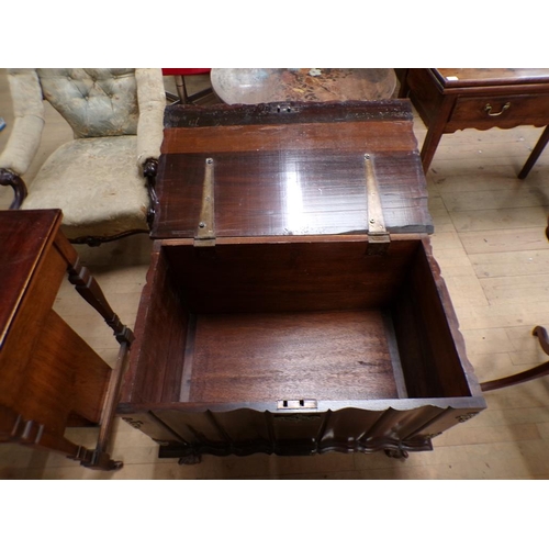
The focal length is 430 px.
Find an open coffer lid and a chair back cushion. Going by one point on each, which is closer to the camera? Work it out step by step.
Open coffer lid: pixel (290, 170), depth ≈ 142.5 cm
Chair back cushion: pixel (93, 99), depth ≈ 199.6 cm
Compare the depths: 142.5 < 199.6
Answer: open coffer lid
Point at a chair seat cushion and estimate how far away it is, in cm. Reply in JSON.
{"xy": [93, 187], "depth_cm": 180.8}
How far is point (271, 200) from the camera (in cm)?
139.3
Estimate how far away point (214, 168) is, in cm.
142.8
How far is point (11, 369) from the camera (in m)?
1.126
